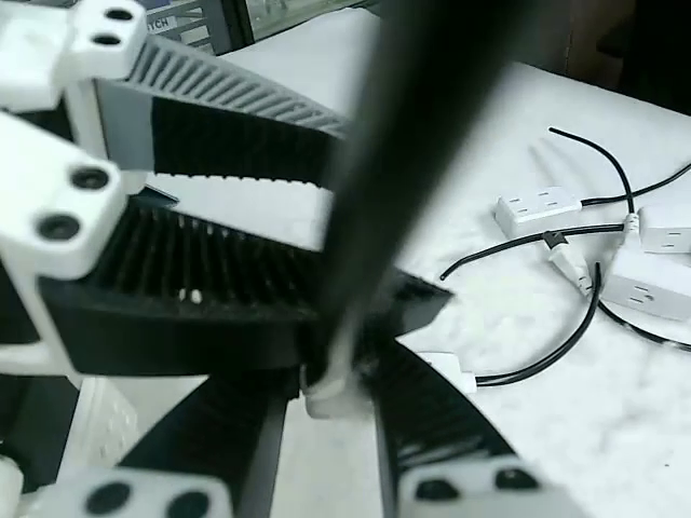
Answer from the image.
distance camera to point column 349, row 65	58 cm
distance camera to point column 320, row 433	25 cm
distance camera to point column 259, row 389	10 cm
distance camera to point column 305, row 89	54 cm
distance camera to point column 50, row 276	7 cm
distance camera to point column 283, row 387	11 cm
